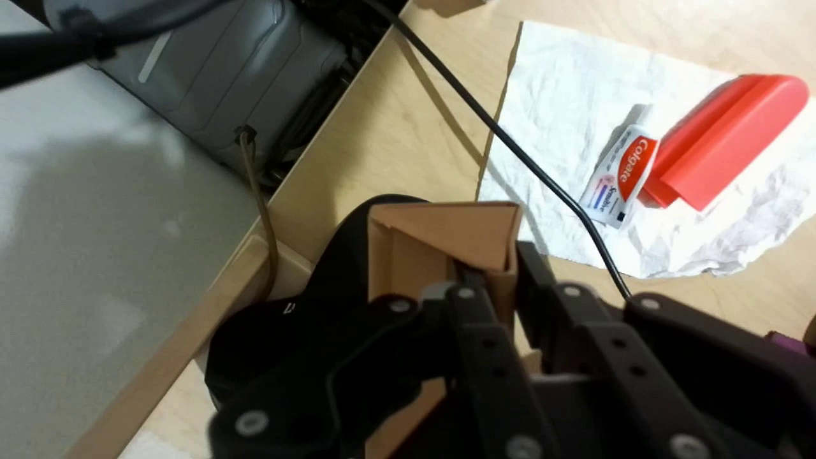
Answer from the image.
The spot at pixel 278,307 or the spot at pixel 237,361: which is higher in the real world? spot at pixel 237,361
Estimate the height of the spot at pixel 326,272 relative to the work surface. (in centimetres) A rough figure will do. 3
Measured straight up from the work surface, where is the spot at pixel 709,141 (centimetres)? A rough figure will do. 4
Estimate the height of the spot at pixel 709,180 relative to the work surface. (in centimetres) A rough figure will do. 4
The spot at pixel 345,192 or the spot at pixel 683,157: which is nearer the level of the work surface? spot at pixel 345,192
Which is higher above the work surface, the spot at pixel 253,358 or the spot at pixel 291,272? spot at pixel 253,358
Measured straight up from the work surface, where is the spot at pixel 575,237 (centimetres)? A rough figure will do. 0
